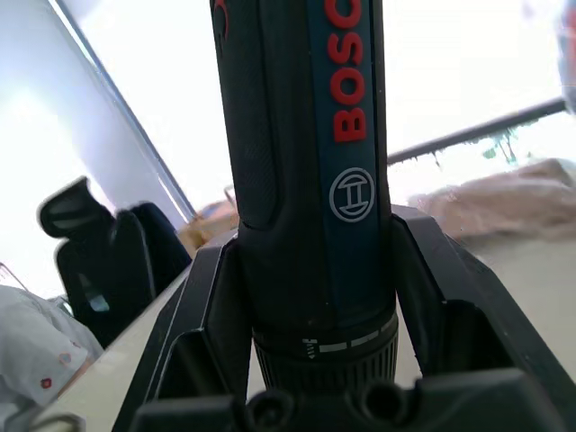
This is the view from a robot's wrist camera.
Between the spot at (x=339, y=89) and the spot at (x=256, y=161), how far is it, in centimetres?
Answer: 2.1 centimetres.
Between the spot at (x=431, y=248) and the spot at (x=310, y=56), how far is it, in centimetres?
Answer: 4.2 centimetres.
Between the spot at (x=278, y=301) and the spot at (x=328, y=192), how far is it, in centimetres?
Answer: 2.8 centimetres.
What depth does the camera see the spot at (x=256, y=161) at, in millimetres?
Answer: 69 millimetres.
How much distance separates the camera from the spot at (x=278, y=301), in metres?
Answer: 0.078 metres.
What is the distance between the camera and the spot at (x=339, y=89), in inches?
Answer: 2.5 inches.
